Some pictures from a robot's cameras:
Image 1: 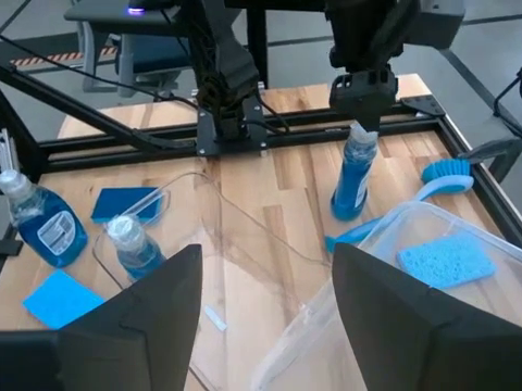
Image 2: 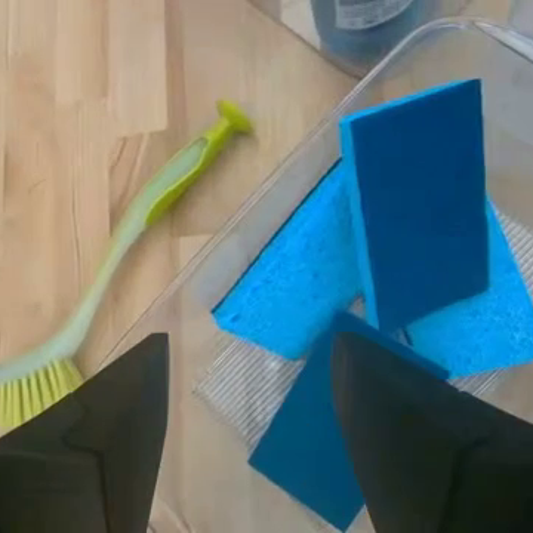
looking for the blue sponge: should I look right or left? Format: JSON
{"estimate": "right"}
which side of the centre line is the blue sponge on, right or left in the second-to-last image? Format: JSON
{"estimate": "right"}
